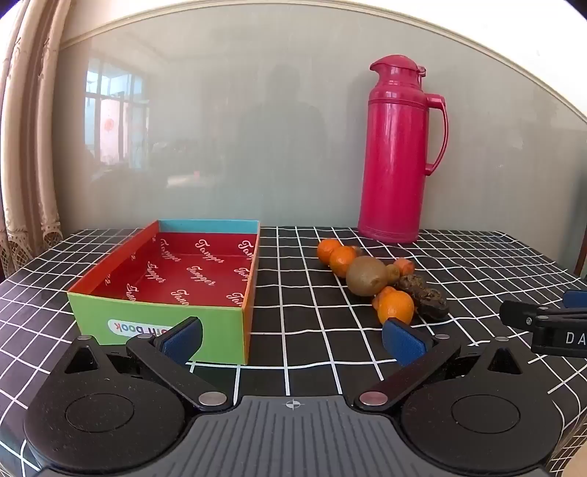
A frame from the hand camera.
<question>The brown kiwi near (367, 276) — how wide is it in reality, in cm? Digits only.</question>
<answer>4.8</answer>
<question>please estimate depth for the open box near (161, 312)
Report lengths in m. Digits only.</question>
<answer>0.183</answer>
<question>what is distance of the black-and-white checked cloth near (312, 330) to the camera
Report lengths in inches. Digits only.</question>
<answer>10.3</answer>
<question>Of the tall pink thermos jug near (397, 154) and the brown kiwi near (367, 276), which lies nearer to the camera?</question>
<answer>brown kiwi</answer>
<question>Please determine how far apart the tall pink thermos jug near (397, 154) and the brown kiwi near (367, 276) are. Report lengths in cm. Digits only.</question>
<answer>29.6</answer>
